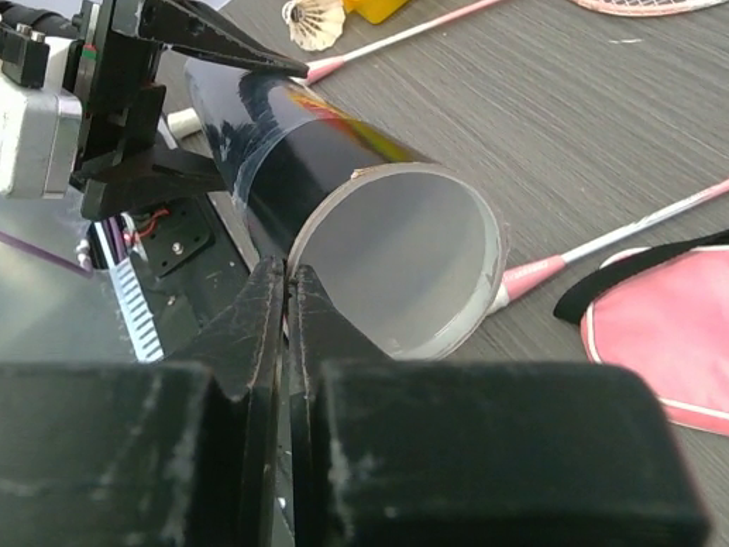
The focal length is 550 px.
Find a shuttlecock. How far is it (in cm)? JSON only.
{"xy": [313, 17], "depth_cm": 60.8}
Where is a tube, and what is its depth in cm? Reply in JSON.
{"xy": [401, 243], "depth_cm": 17.4}
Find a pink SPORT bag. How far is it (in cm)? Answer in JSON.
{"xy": [657, 313], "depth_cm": 32.7}
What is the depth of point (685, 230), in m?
0.364
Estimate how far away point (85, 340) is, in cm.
54.3
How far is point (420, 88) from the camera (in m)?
0.523
